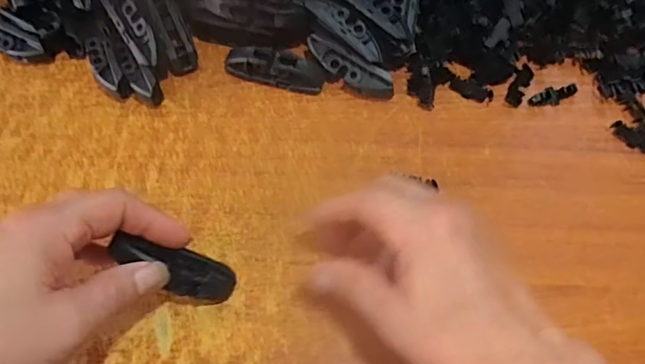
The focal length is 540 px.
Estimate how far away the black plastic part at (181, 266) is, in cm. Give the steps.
Edges: (109, 244), (233, 292)
True size ≈ 7.4 cm
Size in the image = √((233 − 109)² + (292 − 244)²) = 133 px
Distance = focal length × true size ÷ size in the image = 540 × 7.4 ÷ 133 = 30.0 cm
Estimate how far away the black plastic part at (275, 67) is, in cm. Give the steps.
Edges: (225, 59), (325, 77)
True size ≈ 7.3 cm
Size in the image = √((325 − 225)² + (77 − 59)²) = 102 px
Distance = focal length × true size ÷ size in the image = 540 × 7.3 ÷ 102 = 38.6 cm
